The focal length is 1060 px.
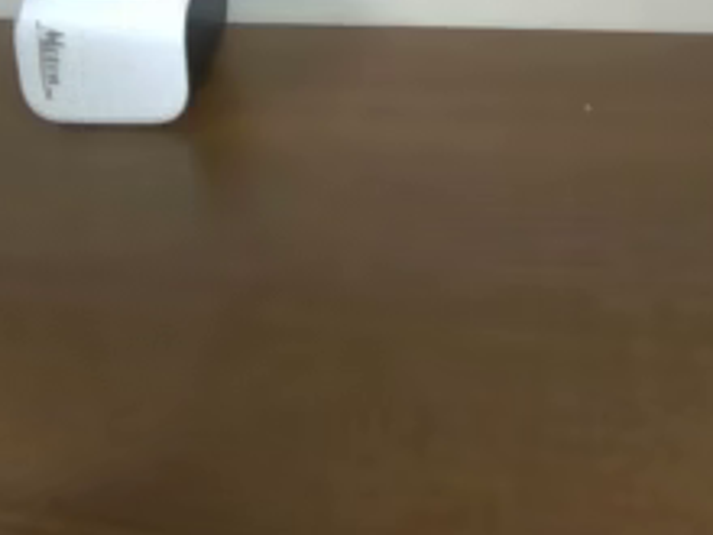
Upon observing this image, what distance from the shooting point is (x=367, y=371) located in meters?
0.380

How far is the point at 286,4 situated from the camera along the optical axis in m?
0.638

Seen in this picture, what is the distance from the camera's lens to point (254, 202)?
479 millimetres

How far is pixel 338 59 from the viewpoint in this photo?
0.595m

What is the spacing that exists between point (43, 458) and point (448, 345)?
0.144 meters

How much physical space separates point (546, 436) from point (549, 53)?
0.300 m

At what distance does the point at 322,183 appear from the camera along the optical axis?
0.488 metres

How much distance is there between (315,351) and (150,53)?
0.206 metres

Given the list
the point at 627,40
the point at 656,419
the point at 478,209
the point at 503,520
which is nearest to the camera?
the point at 503,520

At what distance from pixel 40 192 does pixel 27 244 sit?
44mm

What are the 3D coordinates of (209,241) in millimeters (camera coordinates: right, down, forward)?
(-62, -12, 453)

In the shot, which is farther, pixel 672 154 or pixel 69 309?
pixel 672 154

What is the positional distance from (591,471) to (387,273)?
4.98 inches

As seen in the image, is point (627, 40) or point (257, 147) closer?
point (257, 147)

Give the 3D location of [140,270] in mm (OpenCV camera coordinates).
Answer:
(-88, 0, 439)

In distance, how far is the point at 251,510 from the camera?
332 mm

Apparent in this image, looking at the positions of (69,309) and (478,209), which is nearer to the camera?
(69,309)

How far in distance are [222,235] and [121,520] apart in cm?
15.5

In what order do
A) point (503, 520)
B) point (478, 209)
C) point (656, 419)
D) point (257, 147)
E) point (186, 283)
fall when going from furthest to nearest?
point (257, 147)
point (478, 209)
point (186, 283)
point (656, 419)
point (503, 520)

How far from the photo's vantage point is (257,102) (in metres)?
0.559

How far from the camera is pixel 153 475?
0.347m

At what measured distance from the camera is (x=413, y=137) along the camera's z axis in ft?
1.697

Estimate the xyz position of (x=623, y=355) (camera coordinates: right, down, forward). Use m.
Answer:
(0.095, 0.030, 0.376)
